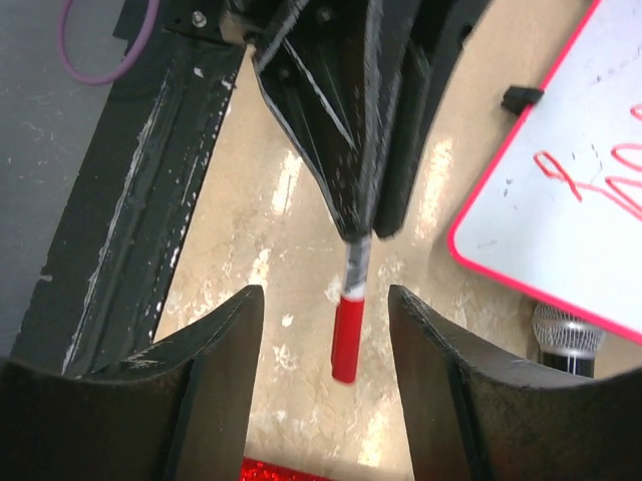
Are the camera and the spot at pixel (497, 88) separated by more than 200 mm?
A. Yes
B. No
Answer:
A. Yes
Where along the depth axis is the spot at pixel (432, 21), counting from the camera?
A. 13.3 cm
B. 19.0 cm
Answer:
A. 13.3 cm
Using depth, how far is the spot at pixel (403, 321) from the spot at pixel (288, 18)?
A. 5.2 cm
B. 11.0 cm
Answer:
B. 11.0 cm
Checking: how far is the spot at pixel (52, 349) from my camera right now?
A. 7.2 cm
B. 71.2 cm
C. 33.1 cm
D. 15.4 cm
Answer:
C. 33.1 cm
